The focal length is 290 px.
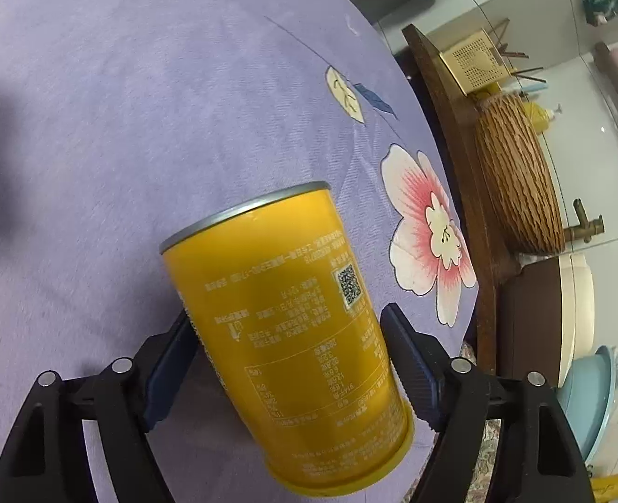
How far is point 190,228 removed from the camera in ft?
0.256

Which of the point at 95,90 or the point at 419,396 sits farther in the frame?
the point at 95,90

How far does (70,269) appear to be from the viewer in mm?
92

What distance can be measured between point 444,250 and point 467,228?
0.266 meters

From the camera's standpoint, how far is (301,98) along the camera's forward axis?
0.178 meters

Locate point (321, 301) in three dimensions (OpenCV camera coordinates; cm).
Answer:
(0.4, 1.4, 8.2)

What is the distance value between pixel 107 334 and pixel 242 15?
22.6 cm

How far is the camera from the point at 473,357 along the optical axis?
0.429 m

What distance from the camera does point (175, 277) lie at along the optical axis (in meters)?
0.086

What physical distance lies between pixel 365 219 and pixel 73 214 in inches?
6.76

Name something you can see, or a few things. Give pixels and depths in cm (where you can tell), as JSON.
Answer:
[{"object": "blue basin", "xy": [591, 403]}, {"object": "yellow can", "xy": [291, 346], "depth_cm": 7.9}]

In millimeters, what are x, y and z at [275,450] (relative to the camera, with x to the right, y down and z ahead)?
(-11, 71, 85)

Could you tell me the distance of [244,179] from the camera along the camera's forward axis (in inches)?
5.78

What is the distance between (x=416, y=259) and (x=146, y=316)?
0.622ft

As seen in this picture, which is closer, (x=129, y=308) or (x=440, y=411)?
(x=440, y=411)

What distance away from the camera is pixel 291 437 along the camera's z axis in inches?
3.20

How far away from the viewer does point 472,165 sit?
46.4cm

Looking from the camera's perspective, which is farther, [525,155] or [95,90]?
[525,155]
